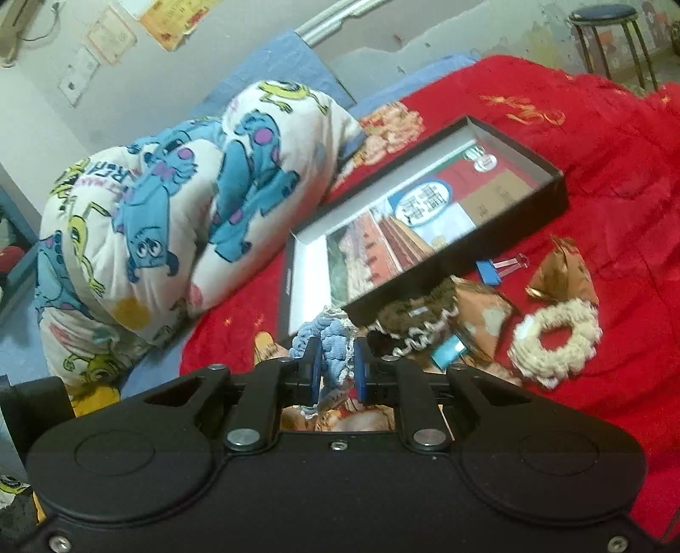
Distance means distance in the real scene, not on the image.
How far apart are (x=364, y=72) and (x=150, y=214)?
0.95m

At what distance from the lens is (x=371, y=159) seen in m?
0.56

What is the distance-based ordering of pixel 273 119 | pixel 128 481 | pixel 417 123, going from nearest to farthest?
pixel 128 481
pixel 273 119
pixel 417 123

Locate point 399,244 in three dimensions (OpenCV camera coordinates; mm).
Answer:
(69, -26, 355)

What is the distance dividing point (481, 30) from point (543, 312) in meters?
1.26

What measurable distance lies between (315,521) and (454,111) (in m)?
0.59

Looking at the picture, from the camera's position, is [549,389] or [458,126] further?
[458,126]

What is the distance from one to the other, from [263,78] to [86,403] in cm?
125.6

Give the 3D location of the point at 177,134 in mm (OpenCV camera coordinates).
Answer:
(-393, -326, 658)

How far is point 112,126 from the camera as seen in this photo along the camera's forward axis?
43.59 inches

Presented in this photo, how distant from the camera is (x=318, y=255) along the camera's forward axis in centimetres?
45.1

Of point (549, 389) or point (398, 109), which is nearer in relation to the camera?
point (549, 389)

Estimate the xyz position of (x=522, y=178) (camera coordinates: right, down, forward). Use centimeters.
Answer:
(19.6, -9.5, 28.6)

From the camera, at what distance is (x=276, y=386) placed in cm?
7.9

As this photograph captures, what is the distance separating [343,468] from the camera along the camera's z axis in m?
0.05

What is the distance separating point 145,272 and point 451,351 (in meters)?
0.53

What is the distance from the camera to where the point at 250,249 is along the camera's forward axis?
0.53m

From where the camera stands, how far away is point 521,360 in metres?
0.17

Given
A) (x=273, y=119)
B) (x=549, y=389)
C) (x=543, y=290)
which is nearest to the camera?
(x=549, y=389)

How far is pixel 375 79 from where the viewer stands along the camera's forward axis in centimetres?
105.8

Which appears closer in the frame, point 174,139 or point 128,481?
point 128,481

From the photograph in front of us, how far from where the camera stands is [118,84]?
0.98 m

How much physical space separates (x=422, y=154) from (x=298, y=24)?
3.082ft
